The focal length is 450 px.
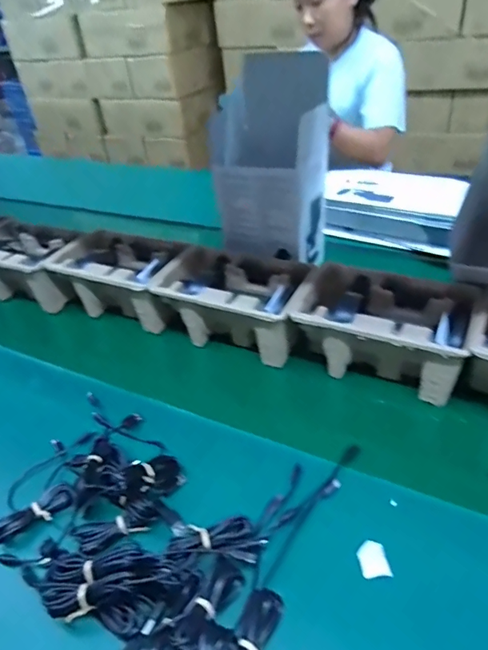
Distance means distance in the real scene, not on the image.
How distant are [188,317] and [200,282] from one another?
2.40 inches

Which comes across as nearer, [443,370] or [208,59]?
[443,370]

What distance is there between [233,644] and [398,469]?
0.983ft

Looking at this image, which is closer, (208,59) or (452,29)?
(452,29)

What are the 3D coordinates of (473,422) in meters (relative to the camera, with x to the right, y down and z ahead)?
(0.291, 0.124, 0.566)

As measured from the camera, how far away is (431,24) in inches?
60.96

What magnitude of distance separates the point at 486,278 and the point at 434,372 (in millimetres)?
134

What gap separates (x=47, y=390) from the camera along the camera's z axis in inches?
25.69

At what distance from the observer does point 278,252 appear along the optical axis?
769 millimetres

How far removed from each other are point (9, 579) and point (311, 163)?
66.3cm

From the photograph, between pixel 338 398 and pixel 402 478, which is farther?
pixel 338 398

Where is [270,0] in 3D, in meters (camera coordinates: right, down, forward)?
(0.105, -1.283, 1.764)

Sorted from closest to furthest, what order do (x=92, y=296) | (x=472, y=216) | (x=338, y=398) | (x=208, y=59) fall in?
(x=472, y=216) → (x=338, y=398) → (x=92, y=296) → (x=208, y=59)

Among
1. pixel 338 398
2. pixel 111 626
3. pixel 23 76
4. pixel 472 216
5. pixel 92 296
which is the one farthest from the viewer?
pixel 23 76

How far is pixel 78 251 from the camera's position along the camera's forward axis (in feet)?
2.675

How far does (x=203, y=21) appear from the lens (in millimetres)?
1928

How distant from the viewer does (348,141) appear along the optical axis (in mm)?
1161

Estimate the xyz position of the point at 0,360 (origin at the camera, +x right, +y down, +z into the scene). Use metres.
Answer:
(-0.402, 0.058, 0.738)

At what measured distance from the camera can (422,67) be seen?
5.361 feet

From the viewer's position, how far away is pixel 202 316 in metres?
0.696

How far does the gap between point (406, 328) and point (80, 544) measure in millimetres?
442

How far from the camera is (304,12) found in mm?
1210

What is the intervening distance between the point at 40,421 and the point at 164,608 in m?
0.305
